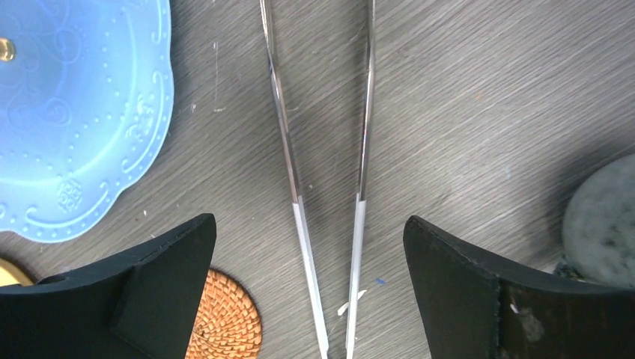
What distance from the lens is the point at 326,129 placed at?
21.5 centimetres

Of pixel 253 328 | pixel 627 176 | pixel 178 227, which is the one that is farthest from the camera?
pixel 253 328

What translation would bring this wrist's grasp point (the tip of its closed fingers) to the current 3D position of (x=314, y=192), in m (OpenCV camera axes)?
(0.003, -0.012, 0.075)

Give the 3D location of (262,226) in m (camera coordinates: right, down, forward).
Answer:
(-0.037, 0.031, 0.233)

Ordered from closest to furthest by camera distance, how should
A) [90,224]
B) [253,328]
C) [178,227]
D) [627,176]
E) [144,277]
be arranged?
[144,277]
[178,227]
[627,176]
[90,224]
[253,328]

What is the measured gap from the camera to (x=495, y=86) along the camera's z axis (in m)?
0.202

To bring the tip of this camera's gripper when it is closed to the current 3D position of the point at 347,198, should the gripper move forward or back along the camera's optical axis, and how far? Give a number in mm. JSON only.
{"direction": "forward", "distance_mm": 75}

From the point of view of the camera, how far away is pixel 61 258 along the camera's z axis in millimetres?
250

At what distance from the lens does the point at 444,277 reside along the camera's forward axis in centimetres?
10.4

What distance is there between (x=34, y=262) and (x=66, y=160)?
0.302 ft

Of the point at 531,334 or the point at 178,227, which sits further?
the point at 178,227

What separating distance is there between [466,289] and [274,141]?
158mm

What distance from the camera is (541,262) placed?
0.731 feet

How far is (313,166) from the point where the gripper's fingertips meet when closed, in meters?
0.078

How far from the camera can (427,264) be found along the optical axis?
11.8cm

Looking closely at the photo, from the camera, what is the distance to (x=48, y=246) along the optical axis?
24.9 cm

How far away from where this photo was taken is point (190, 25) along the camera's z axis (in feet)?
0.683

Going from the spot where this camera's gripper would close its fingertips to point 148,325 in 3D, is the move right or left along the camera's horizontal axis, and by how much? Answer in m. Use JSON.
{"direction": "left", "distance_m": 0.044}

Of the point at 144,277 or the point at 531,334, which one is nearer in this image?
the point at 531,334

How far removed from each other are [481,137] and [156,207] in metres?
0.230

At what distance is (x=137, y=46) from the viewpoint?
8.16 inches

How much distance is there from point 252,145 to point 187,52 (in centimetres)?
7.4

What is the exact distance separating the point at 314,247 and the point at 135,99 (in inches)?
6.24

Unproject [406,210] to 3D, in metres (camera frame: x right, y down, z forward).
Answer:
(0.064, 0.019, 0.223)

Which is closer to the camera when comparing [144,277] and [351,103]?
[144,277]

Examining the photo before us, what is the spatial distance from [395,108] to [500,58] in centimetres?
7.0

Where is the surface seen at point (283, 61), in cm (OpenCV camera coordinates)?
(-1.9, -7.9, 20.9)
